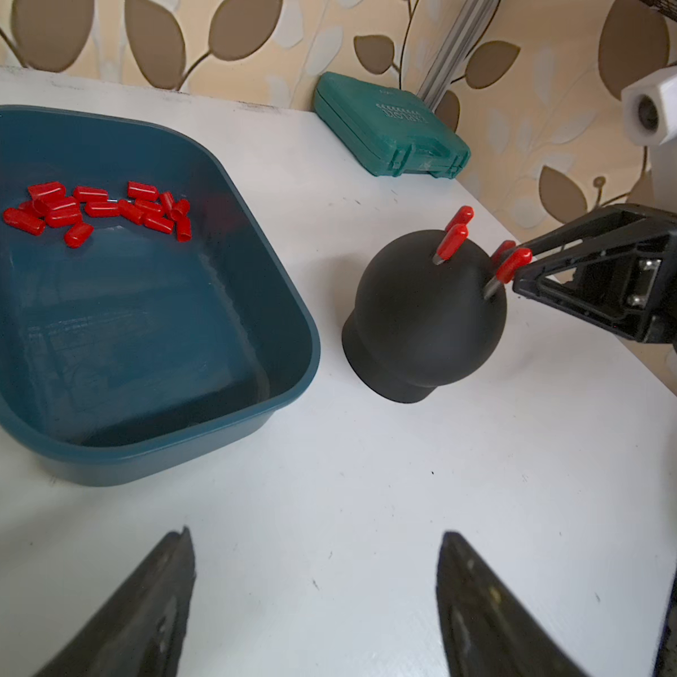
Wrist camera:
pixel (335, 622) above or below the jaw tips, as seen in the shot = below
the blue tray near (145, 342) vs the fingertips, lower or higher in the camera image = higher
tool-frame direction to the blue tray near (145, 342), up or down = down
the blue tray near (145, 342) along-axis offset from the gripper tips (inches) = 6.6
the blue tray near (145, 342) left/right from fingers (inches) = left 4.6
